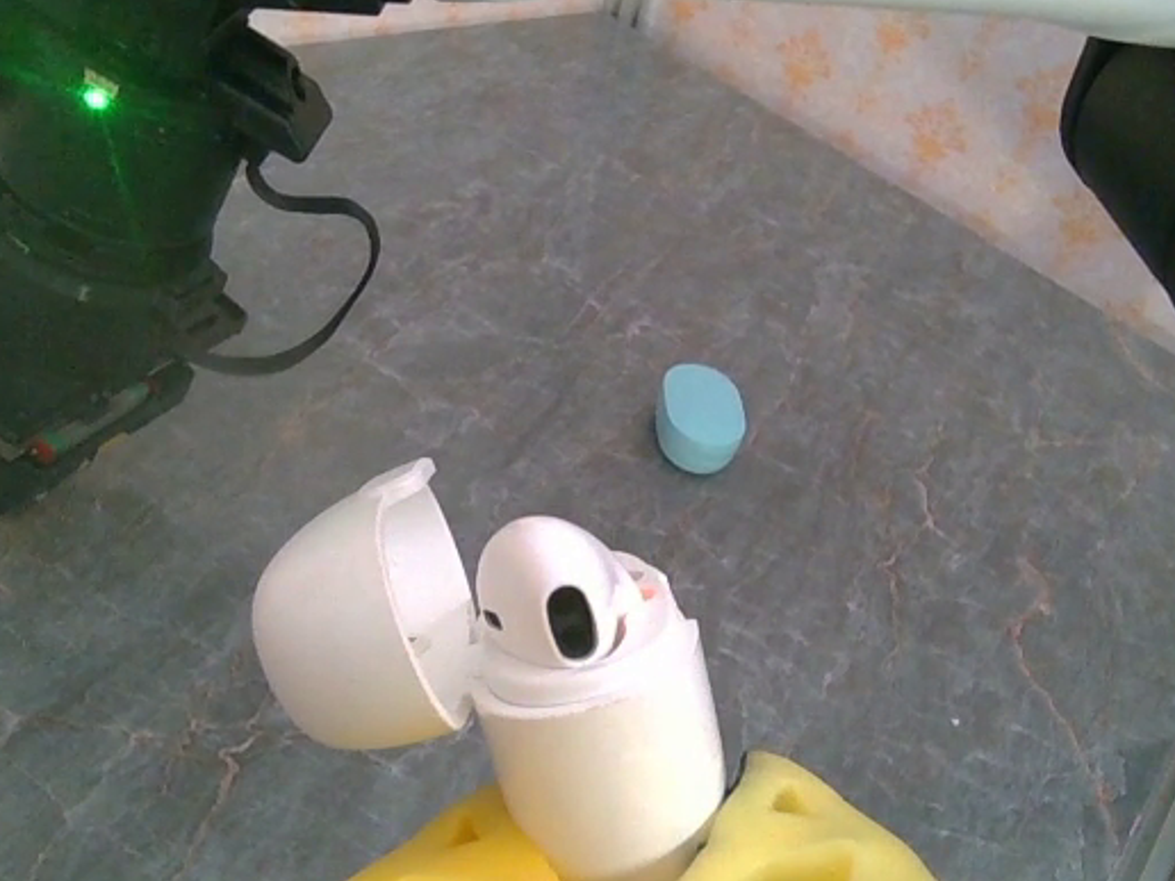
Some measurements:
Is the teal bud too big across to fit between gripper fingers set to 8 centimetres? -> no
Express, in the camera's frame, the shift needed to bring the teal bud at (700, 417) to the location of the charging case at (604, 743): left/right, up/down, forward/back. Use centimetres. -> 4.3 centimetres to the left, 5.7 centimetres down, 35.7 centimetres back
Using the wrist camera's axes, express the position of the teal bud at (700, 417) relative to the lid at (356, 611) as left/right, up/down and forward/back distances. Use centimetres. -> 6.2 centimetres to the right, 4.6 centimetres up, 35.8 centimetres forward
